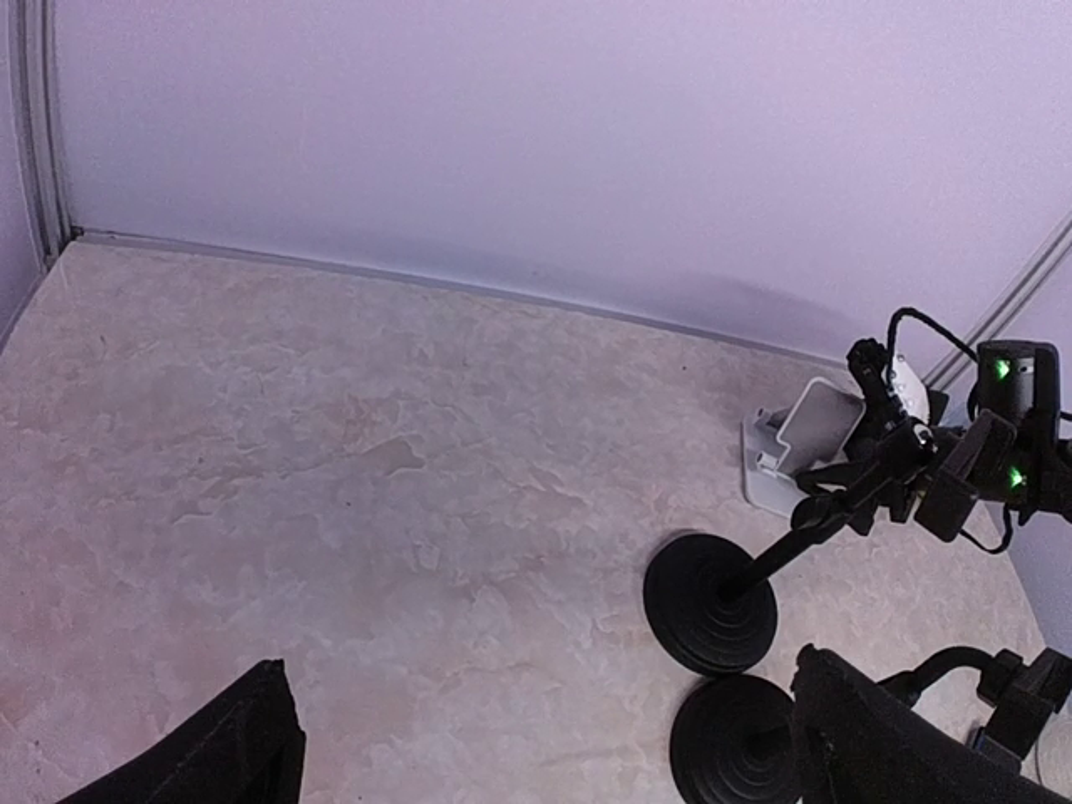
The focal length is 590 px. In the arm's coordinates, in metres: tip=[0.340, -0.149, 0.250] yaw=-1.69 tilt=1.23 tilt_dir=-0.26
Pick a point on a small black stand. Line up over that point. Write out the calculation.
Small black stand: at (731, 746)
Where the gripper would land: (384, 794)
Offset right in the picture ≈ 0.213 m
Offset up in the picture ≈ 0.031 m
Picture right, in the arm's axes = (cos(yaw), sin(yaw)) = (cos(-1.69), sin(-1.69)) = (-0.119, -0.993)
Picture up, in the arm's axes = (-sin(yaw), cos(yaw)) = (0.993, -0.119)
Move = offset right × picture right + offset up × picture up = 0.213 × (-0.119, -0.993) + 0.031 × (0.993, -0.119) = (0.005, -0.215) m
Goal = tip + move = (0.340, -0.149) + (0.005, -0.215) = (0.345, -0.364) m
Distance to move = √(0.005² + (-0.215)²) = 0.215 m
Lined up to begin with (within 0.02 m)? 0.215 ≥ 0.02, so no
